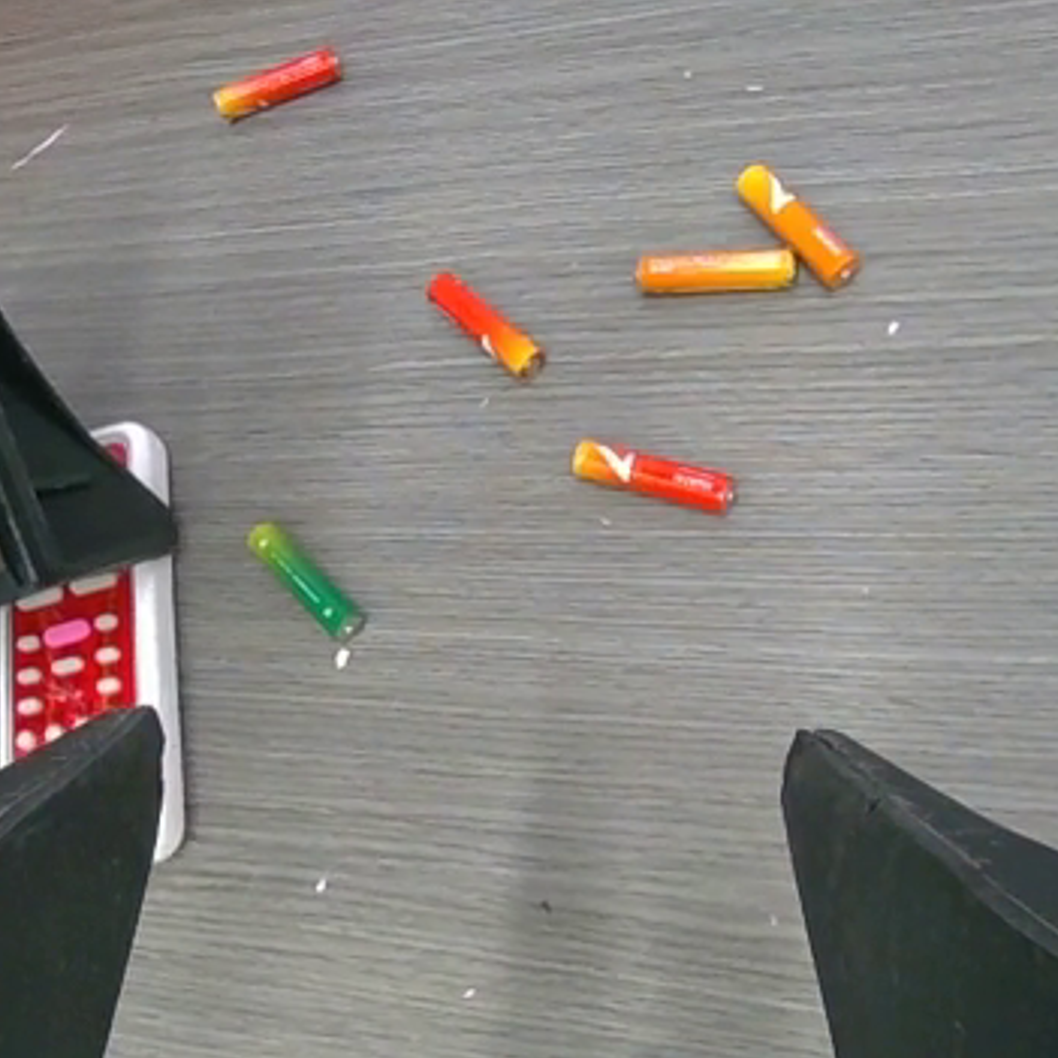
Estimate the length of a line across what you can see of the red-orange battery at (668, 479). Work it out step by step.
Actual size ≈ 4.4 cm
Endpoints: (573, 454), (734, 497)
Size in the image = √((734 - 573)² + (497 - 454)²) = 167 px
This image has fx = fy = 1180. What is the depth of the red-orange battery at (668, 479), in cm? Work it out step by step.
Distance = focal length · actual size / size in the image = 1180 · 4.4 / 167 = 31.1 cm
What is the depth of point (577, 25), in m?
0.37
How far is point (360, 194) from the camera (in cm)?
37.5
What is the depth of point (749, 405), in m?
0.32
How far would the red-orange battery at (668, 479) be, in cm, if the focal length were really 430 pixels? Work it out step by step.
Distance = focal length · actual size / size in the image = 430 · 4.4 / 167 = 11.3 cm
